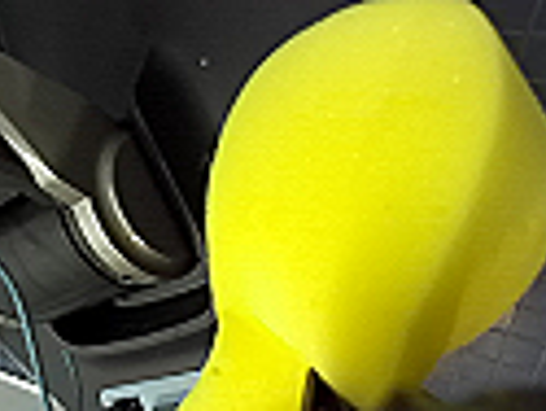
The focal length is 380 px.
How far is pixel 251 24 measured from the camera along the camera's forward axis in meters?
0.283

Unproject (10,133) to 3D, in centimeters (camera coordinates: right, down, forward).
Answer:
(-15.1, -4.2, 22.4)

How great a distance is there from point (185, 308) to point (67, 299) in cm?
9.7

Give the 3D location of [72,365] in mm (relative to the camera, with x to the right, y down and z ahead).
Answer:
(-223, 177, 425)

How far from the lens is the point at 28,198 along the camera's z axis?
262 mm

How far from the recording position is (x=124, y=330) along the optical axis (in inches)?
14.43

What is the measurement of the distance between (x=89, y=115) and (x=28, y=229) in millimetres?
89

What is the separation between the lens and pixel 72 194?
239 millimetres

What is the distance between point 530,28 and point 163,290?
535 mm

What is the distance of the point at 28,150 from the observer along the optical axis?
0.226m

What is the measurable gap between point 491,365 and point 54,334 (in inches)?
25.16

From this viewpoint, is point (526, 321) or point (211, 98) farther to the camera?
point (526, 321)

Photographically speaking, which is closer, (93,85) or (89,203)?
(89,203)

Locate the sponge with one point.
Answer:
(386, 198)

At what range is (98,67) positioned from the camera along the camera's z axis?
1.261 ft

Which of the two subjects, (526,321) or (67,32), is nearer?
(67,32)

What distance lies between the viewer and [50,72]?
15.99 inches

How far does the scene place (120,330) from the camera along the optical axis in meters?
0.370
